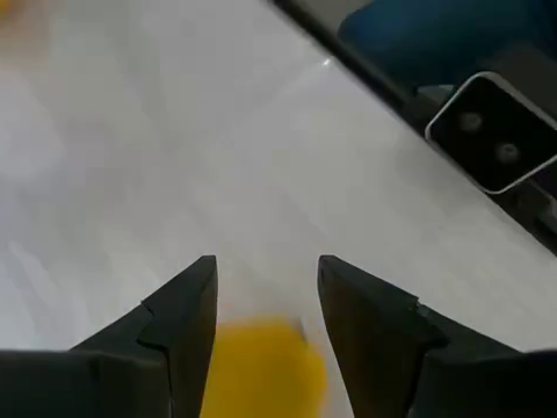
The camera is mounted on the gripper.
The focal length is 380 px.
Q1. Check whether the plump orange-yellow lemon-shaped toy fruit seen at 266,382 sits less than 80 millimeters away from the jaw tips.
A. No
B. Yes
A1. B. Yes

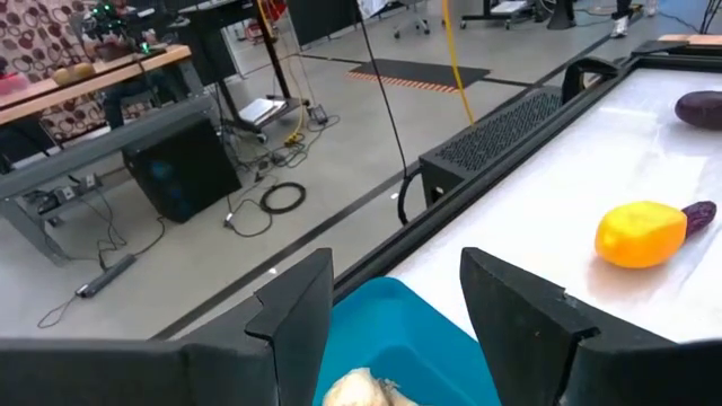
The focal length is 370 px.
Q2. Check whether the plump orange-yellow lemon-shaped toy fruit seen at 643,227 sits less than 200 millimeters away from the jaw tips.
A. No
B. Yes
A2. A. No

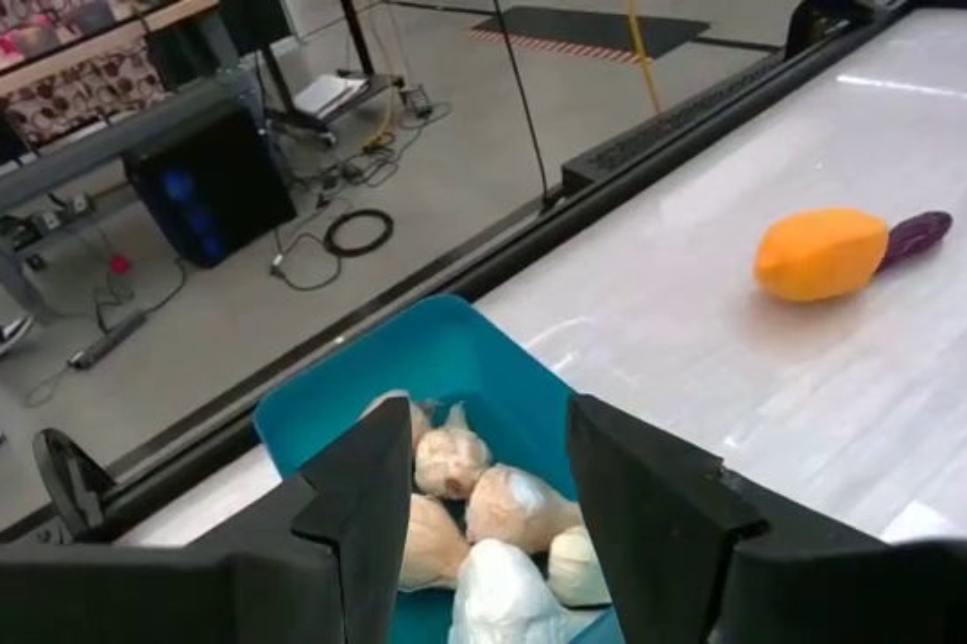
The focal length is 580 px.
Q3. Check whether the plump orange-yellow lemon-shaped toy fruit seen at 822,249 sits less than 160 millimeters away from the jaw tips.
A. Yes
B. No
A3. B. No

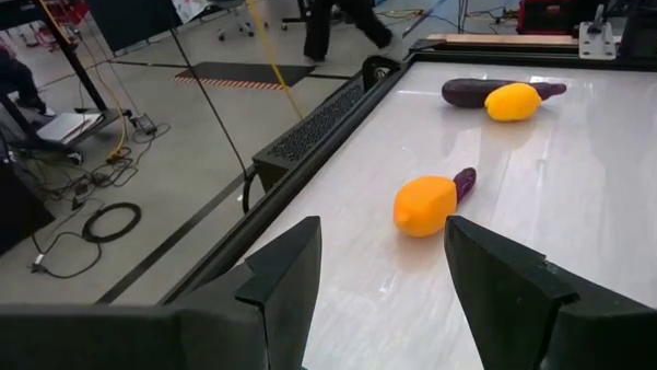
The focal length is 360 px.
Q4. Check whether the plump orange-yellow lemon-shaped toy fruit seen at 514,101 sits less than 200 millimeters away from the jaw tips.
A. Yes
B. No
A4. B. No

